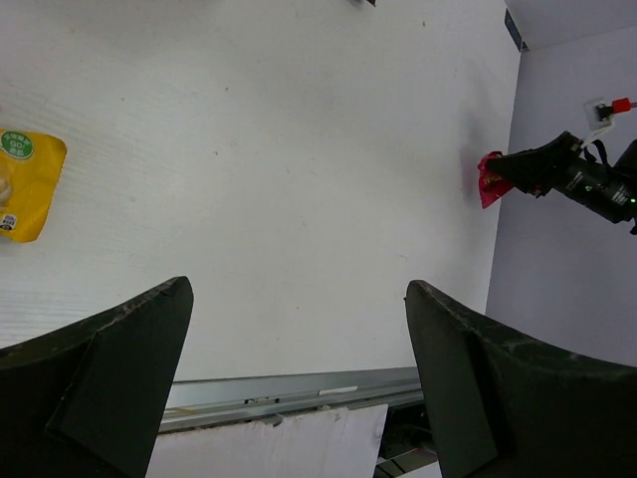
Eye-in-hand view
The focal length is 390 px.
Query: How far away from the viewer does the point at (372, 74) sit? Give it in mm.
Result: 466 mm
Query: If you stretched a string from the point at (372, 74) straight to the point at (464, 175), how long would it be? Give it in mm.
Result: 287 mm
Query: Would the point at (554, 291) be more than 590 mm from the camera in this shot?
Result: Yes
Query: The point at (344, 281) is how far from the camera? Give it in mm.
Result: 457 mm
